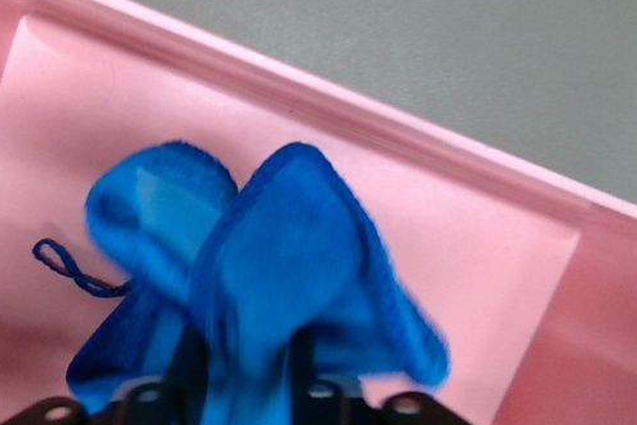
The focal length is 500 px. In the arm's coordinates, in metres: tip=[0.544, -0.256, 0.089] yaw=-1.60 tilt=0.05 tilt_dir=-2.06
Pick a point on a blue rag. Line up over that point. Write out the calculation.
Blue rag: at (250, 274)
Going straight down, the gripper lands at: (246, 353)
Offset right in the picture ≈ 0.002 m
Offset up in the picture ≈ 0.030 m
Picture right, in the arm's axes = (cos(yaw), sin(yaw)) = (cos(-1.60), sin(-1.60)) = (-0.029, -1.000)
Picture up, in the arm's axes = (-sin(yaw), cos(yaw)) = (1.000, -0.029)
Move = offset right × picture right + offset up × picture up = 0.002 × (-0.029, -1.000) + 0.030 × (1.000, -0.029) = (0.030, -0.003) m
Target = tip + move = (0.544, -0.256) + (0.030, -0.003) = (0.574, -0.259) m
Distance to move = √(0.030² + (-0.003)²) = 0.030 m
Lined up already (within 0.02 m)? 0.030 ≥ 0.02, so no
